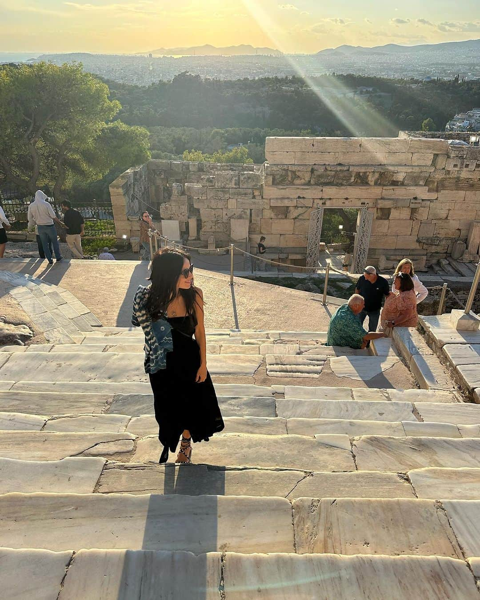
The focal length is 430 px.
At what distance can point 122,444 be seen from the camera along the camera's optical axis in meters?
3.26

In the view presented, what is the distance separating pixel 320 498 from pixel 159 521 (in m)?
0.93

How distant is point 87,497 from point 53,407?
64.1 inches

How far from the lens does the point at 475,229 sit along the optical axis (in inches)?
589

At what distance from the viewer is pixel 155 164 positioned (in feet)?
63.0

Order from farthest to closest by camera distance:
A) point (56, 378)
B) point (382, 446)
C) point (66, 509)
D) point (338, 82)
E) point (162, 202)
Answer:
point (338, 82) > point (162, 202) > point (56, 378) > point (382, 446) > point (66, 509)

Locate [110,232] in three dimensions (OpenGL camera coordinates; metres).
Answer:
(-4.96, 2.57, -16.61)

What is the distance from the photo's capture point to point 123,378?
4879 mm

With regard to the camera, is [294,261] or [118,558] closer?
[118,558]

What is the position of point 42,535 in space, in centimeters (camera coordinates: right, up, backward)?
(-104, -124, -229)

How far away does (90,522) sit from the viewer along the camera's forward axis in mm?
2377

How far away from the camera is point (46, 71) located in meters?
18.9

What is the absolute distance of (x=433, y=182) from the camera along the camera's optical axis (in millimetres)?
14547

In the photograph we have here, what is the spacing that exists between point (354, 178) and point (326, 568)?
1363 centimetres

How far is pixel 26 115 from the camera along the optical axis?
63.2ft

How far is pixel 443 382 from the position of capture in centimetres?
498

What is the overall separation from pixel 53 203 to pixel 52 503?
1727 centimetres

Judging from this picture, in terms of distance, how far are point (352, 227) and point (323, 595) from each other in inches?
901

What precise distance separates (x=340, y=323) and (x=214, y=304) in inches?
147

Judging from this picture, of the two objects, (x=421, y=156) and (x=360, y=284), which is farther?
(x=421, y=156)

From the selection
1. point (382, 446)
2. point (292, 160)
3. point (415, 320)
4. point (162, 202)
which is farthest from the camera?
point (162, 202)

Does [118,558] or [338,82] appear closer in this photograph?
[118,558]

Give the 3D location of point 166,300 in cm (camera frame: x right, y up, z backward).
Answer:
(-48, 0, -284)
